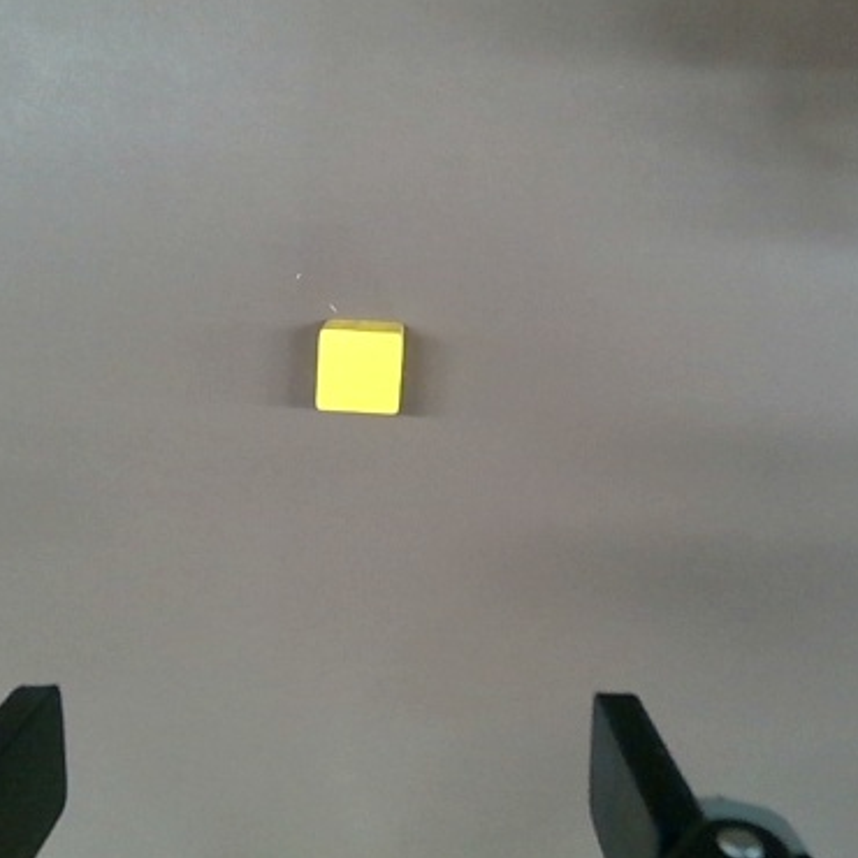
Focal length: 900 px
### Would you mind estimating how wide the yellow block at (360, 351) is?
That'd be about 4.9 centimeters.

### what is distance of the yellow block at (360, 351) to the camera
Roughly 52.9 centimeters from the viewpoint.

